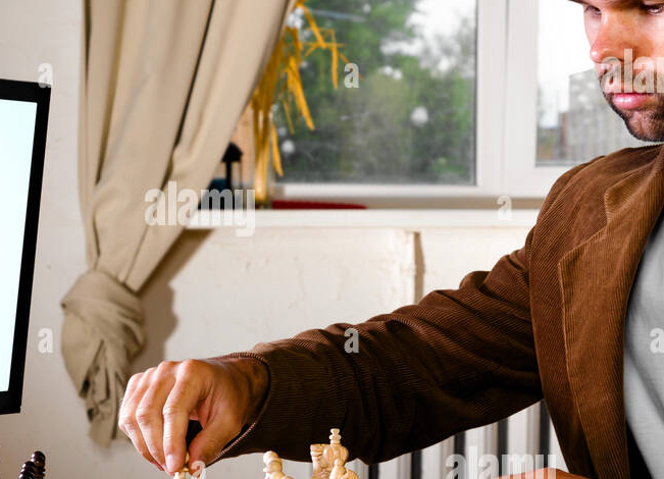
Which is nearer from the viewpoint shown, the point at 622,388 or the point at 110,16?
the point at 622,388

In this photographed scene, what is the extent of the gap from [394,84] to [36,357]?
1.11m

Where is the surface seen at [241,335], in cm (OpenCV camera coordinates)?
(-21, 22, 266)

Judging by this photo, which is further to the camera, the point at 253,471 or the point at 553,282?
the point at 253,471

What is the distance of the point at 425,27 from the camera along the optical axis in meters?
2.92

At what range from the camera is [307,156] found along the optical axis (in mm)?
2916

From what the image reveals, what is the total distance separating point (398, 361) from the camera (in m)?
1.61

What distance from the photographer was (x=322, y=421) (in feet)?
4.90

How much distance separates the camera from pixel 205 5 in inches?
102

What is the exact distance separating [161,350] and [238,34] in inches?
29.2

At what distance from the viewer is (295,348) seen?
59.2 inches

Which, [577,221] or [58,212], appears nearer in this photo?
[577,221]

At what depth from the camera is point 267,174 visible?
283cm

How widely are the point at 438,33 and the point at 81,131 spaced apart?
94 cm

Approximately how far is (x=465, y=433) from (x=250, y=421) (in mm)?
1391

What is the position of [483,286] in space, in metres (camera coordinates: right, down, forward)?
(0.22, 0.07, 1.75)

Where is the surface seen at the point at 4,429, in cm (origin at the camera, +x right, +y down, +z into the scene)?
(-75, 44, 258)

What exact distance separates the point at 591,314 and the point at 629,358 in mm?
93

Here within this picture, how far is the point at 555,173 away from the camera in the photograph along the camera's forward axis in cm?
292

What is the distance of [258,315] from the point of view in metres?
2.67

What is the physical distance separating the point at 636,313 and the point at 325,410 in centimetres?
44
